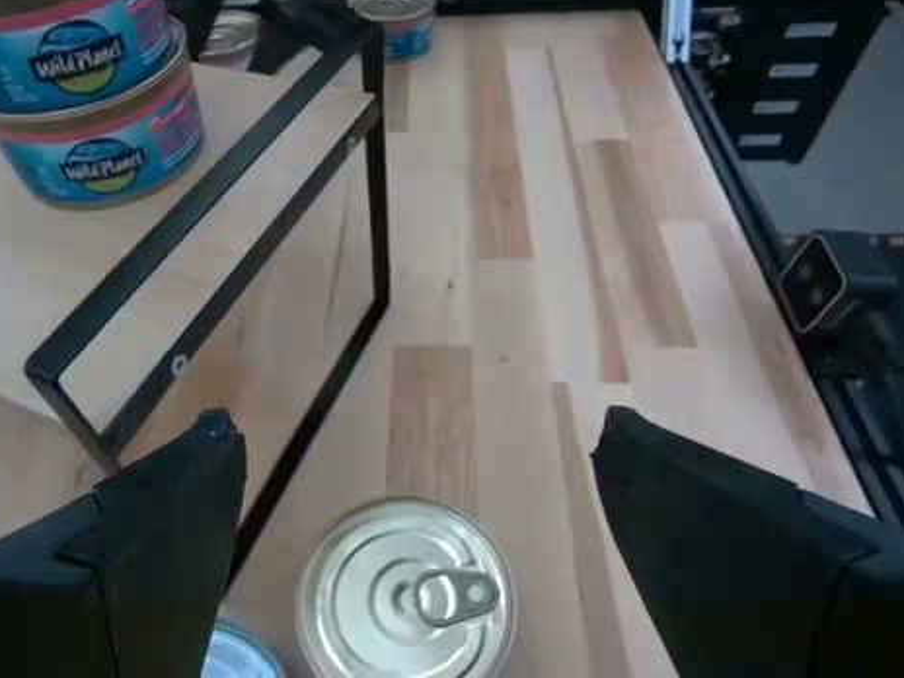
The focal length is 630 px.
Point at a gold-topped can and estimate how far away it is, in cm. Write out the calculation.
Position in the image: (402, 599)
Endpoints: (302, 588), (511, 588)
Apparent span = 511 - 302 = 209 px
Real span ~ 8.4 cm
Distance from the camera = focal length * real span / apparent span = 630 * 8.4 / 209 = 25.3 cm
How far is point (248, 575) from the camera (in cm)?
30.2
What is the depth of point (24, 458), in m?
0.352
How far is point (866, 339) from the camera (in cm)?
33.0
